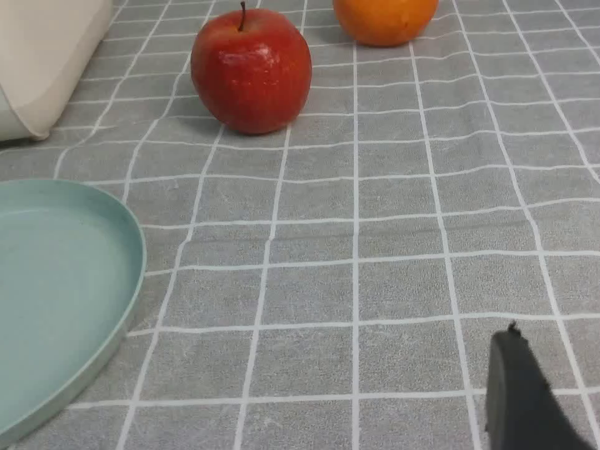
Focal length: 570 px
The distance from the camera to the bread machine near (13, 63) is 376 millimetres.
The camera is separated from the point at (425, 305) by 273 millimetres.
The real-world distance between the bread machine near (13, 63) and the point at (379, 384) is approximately 303 millimetres.
